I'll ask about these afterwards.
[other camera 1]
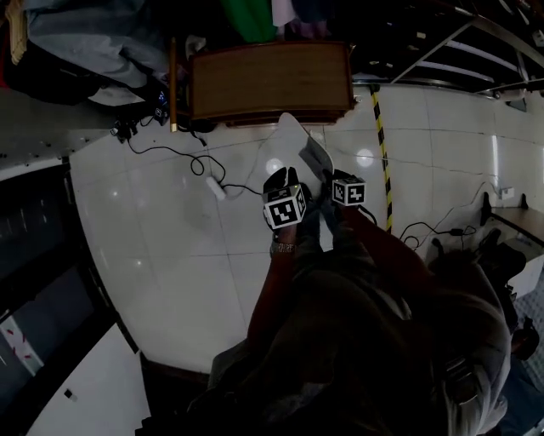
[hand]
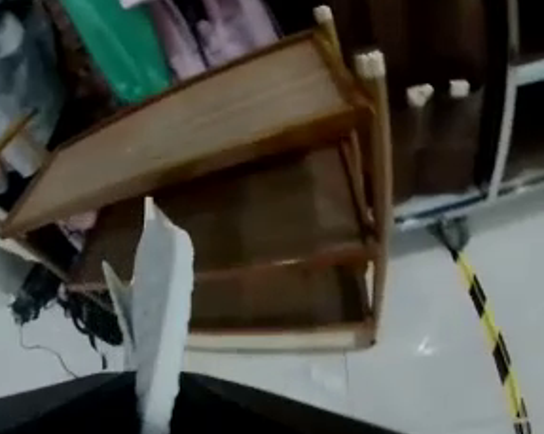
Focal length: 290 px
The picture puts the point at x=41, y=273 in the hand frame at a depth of 118.6 cm.
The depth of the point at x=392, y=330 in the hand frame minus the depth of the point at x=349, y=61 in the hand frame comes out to 26.7 cm.
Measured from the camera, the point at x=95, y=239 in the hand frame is 63.9 cm away.
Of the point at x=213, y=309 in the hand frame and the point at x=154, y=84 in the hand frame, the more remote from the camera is the point at x=213, y=309 in the hand frame.
